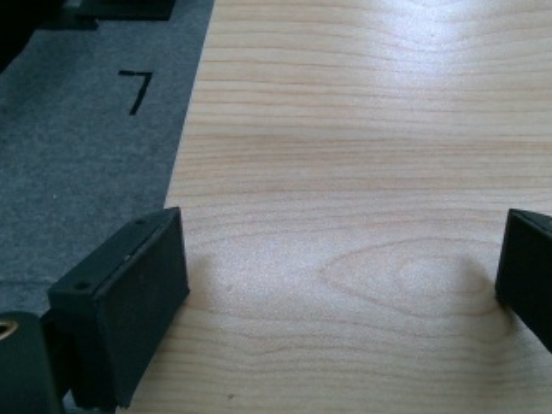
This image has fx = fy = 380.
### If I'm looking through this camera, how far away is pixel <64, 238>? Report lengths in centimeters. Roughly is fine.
84 centimeters.

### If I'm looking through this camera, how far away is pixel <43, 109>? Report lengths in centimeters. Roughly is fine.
103 centimeters.

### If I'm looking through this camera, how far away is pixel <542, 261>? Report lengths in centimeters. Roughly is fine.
7 centimeters.

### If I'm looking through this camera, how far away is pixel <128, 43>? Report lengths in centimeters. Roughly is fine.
114 centimeters.

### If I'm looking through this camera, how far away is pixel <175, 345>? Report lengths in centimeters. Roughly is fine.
10 centimeters.

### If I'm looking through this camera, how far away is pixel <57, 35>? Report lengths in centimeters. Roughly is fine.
117 centimeters.

